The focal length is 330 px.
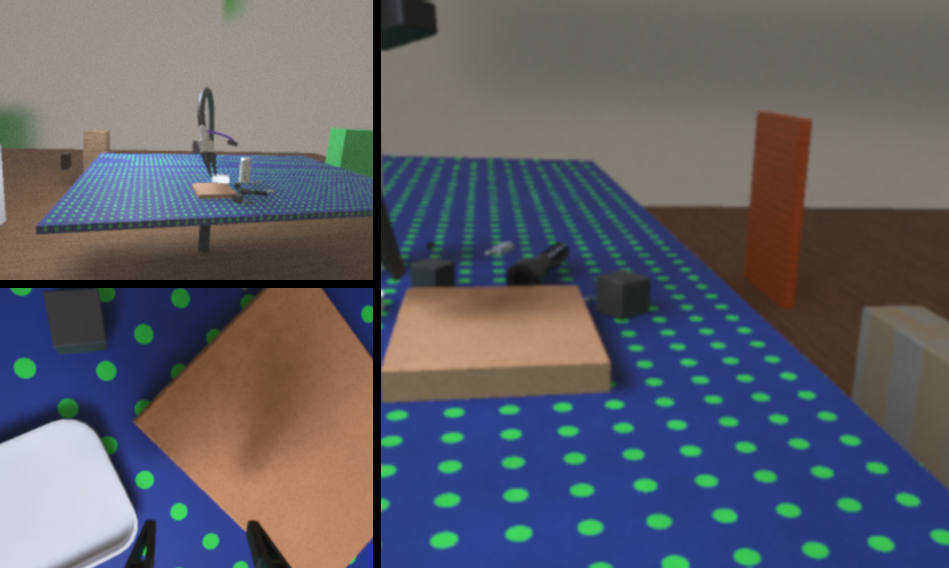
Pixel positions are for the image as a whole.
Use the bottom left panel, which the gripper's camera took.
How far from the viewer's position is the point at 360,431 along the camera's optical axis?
218 mm

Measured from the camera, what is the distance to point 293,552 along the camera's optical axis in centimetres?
21.3

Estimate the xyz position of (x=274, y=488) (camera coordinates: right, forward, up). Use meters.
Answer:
(0.055, 0.207, -0.038)

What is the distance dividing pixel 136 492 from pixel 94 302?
0.366 feet

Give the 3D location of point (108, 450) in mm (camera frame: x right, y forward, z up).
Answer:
(-48, 203, -14)

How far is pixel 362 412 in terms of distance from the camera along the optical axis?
0.714 ft

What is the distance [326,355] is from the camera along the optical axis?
0.685 ft

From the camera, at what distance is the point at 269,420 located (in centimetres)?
20.3

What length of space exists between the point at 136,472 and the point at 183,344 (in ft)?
0.279

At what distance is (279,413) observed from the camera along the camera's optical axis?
0.670ft

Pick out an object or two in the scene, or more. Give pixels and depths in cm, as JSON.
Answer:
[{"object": "box", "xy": [294, 429], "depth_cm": 20.7}, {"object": "tray", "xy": [7, 529], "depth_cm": 18.9}, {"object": "cube", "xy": [75, 320], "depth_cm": 16.9}]

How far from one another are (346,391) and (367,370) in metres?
0.020

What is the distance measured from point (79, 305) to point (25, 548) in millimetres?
141

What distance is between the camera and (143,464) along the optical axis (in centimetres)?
20.8

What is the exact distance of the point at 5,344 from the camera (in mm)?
186
